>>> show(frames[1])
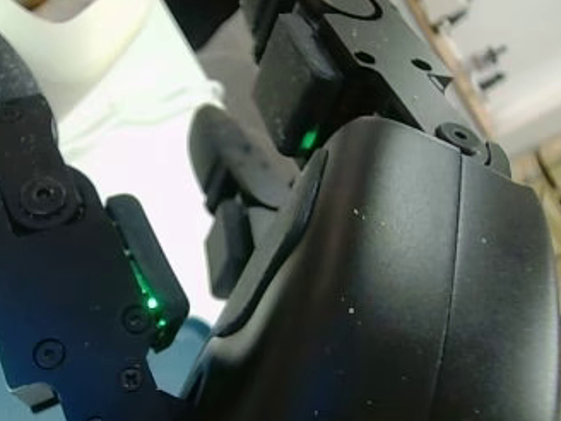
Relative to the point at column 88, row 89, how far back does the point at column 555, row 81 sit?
Depth difference is 3039 millimetres.

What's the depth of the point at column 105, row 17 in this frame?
Roughly 182 millimetres from the viewpoint.

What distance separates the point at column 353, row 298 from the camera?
Roughly 58 millimetres.

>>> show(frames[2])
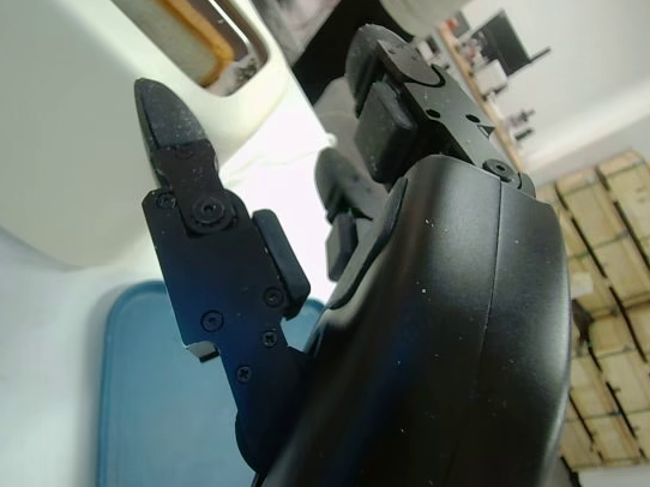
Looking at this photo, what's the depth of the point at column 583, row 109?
About 2875 millimetres.

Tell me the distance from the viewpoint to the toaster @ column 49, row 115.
153 millimetres from the camera.

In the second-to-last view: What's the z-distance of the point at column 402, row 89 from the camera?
Roughly 89 millimetres from the viewpoint.

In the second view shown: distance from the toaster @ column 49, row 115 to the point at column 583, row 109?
About 3612 millimetres.

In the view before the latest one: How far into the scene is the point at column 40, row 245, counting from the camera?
It's 70 millimetres away.

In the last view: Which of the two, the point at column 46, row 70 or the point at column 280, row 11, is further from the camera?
That's the point at column 280, row 11.

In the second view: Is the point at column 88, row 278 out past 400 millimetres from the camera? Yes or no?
No.

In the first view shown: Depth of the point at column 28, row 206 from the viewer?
That's 72 millimetres.

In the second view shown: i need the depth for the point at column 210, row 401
Approximately 266 millimetres.

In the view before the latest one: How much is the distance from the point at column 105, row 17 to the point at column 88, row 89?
Roughly 30 millimetres in a straight line.

